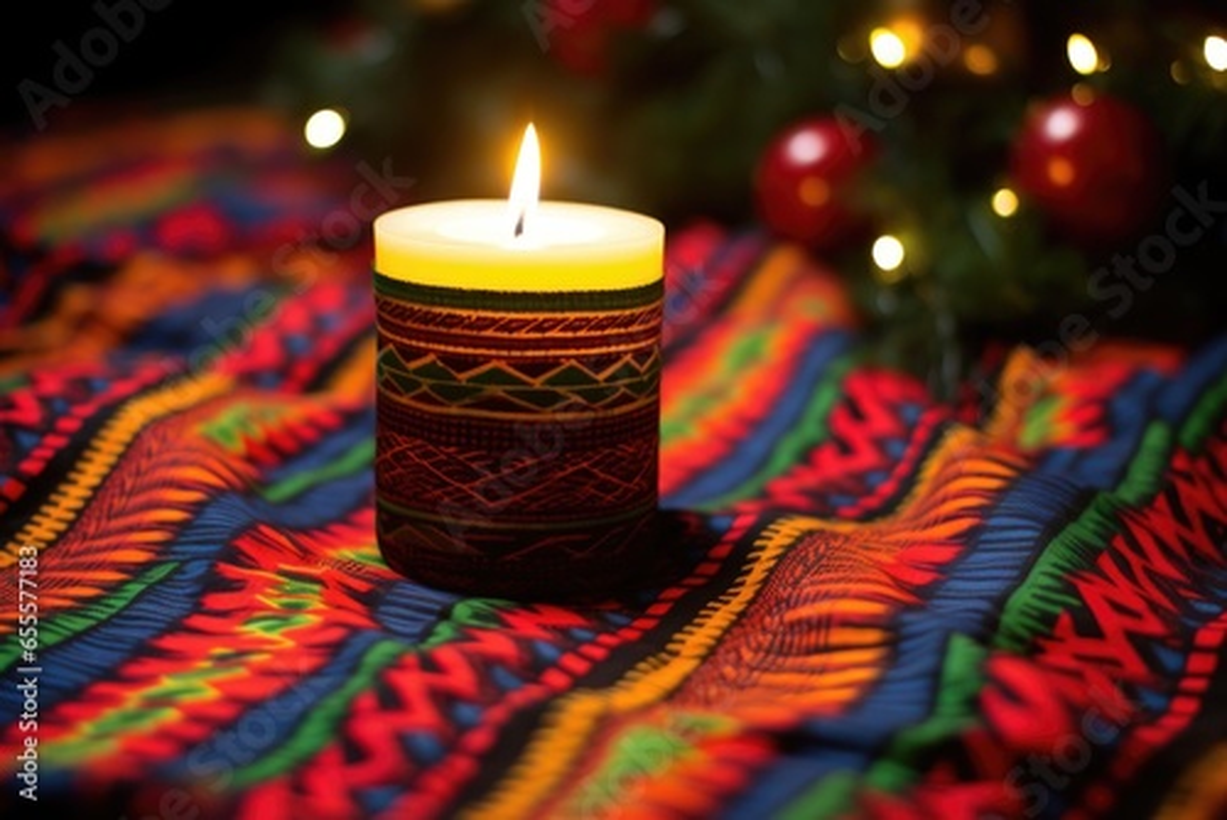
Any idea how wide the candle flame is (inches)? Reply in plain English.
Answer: The real width of the candle flame is roughly 0.3 in.
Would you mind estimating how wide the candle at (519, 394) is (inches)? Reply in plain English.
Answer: The real width of the candle at (519, 394) is roughly 3.0 in.
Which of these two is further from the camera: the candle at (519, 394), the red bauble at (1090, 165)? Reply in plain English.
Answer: Depth comparison of the candle at (519, 394) and the red bauble at (1090, 165): the farther is the red bauble.
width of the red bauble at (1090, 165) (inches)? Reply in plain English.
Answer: The estimated width of the red bauble at (1090, 165) is 2.1 in.
